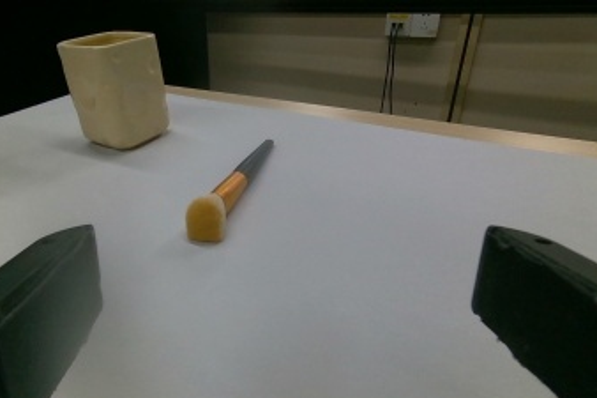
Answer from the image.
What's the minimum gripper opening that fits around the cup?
~9.9 cm
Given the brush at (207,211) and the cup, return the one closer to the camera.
the brush
